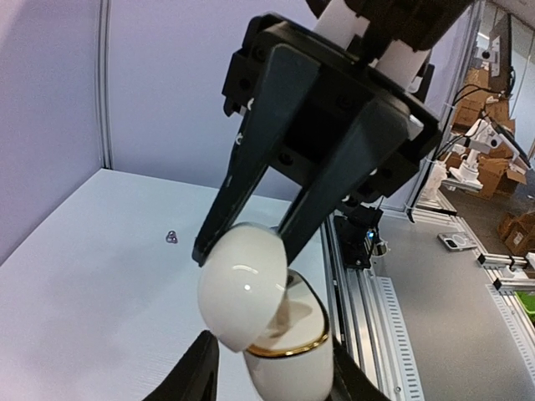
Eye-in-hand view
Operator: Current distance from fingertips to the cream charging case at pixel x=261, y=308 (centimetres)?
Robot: 4.1 centimetres
